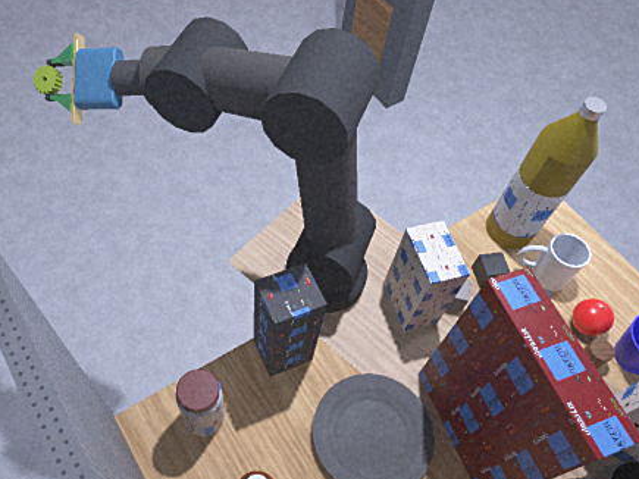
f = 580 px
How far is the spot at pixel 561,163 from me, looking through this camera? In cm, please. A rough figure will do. 89 cm
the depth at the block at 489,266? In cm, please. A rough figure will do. 100 cm
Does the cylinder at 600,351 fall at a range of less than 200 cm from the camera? yes
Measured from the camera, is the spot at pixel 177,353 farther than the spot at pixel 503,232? yes
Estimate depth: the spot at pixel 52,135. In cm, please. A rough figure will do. 220 cm
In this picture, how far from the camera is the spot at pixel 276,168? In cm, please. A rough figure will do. 223 cm
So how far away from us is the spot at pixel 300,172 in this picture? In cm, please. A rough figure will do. 75 cm
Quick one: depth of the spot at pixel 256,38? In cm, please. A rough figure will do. 262 cm
